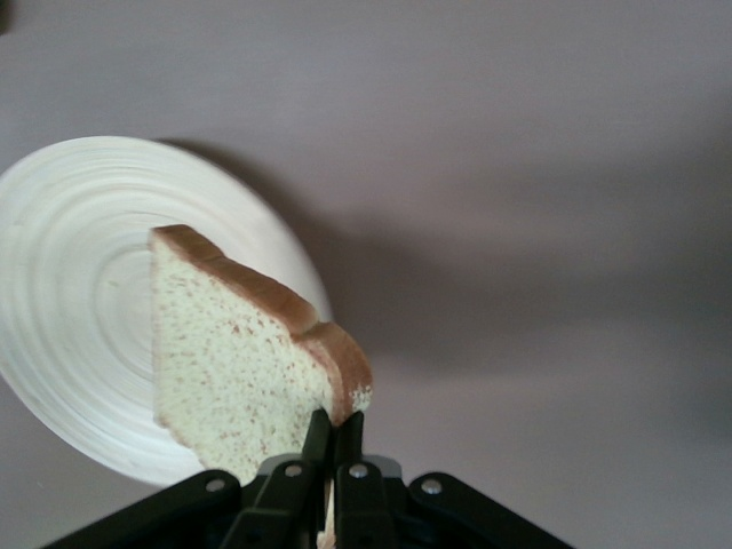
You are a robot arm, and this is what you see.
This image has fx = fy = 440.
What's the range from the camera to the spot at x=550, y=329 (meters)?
The camera is separated from the spot at x=550, y=329 by 0.339 meters.
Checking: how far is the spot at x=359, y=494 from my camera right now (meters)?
The spot at x=359, y=494 sits 0.106 meters from the camera.
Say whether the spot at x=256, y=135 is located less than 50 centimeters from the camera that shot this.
yes
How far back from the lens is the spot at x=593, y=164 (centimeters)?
Seen from the camera, the spot at x=593, y=164 lies at a depth of 29.6 centimeters.
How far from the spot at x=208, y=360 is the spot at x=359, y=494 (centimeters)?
Between the spot at x=359, y=494 and the spot at x=208, y=360, the distance is 10.6 centimeters.
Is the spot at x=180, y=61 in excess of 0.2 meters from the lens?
yes
